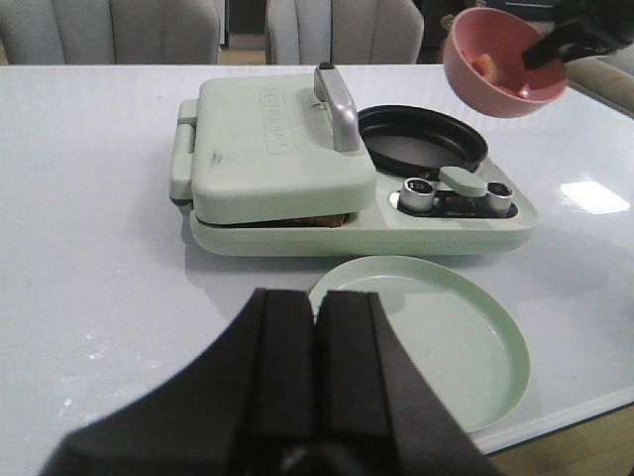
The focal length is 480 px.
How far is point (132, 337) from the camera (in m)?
0.385
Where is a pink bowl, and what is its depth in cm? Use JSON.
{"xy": [480, 30], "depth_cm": 53.9}
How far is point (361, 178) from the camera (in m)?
0.416
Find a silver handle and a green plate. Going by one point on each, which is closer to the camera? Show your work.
Silver handle: at (331, 89), depth ≈ 46.3 cm
Green plate: at (461, 339), depth ≈ 41.4 cm
Comparison: 41.4 < 46.3
Closer to the camera: green plate
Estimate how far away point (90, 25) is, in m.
1.172
